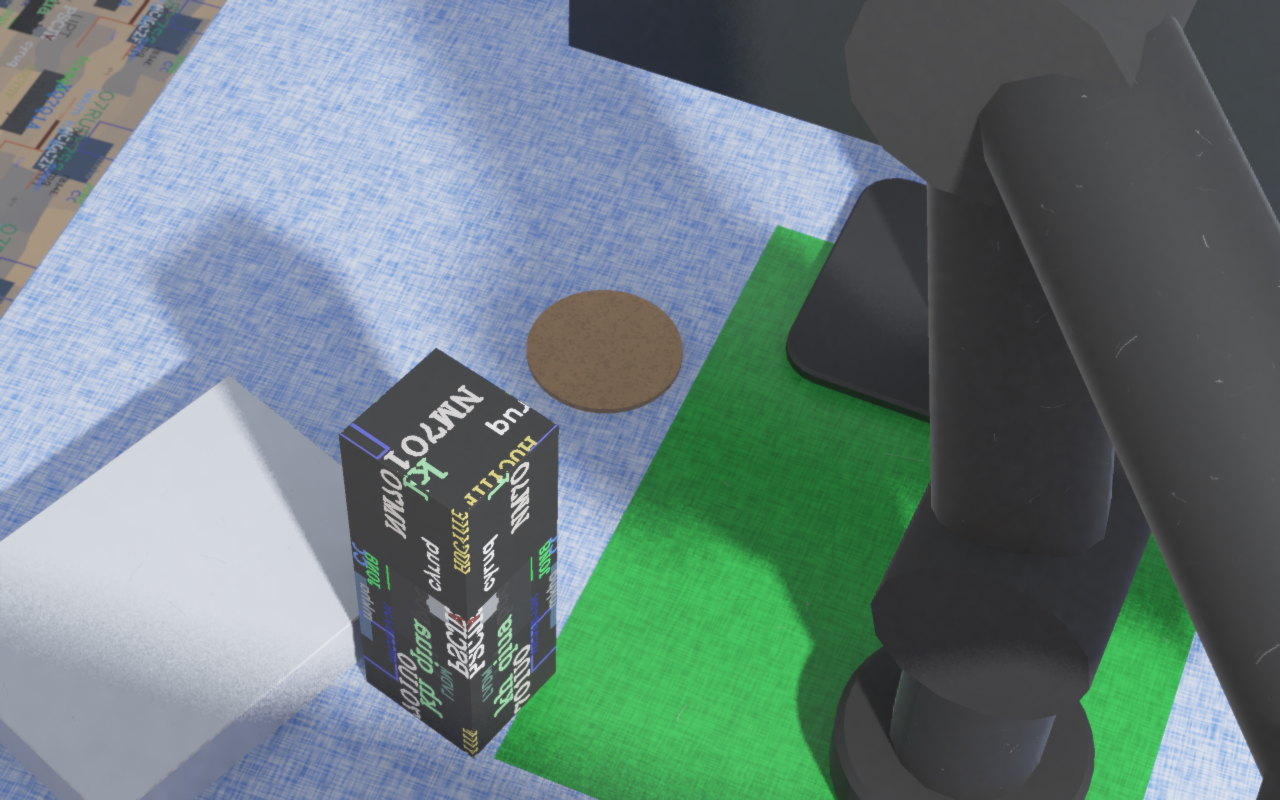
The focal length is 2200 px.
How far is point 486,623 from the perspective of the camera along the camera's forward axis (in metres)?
1.004

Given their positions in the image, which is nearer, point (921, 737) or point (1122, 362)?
point (1122, 362)

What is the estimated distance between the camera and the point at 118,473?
3.727 feet

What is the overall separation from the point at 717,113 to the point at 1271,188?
38.5 centimetres

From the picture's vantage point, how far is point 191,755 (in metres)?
1.035

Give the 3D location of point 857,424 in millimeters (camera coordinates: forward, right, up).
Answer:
(1221, 121, -14)

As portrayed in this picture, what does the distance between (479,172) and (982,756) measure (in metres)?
0.514

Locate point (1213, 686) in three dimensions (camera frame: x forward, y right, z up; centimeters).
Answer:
(112.2, 29.2, -14.6)

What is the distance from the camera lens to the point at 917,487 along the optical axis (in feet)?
3.921

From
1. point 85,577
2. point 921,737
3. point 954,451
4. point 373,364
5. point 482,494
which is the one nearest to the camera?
point 954,451

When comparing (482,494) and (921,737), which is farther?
(921,737)

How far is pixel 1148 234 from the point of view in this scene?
2.154 ft

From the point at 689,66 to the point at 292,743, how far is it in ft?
1.394

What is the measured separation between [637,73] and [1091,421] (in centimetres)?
62.4

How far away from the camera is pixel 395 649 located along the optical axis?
1056 mm

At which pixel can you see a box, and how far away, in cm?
(454, 548), 94.6 cm

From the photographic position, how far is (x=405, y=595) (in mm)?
1009

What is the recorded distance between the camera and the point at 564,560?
1.157 metres
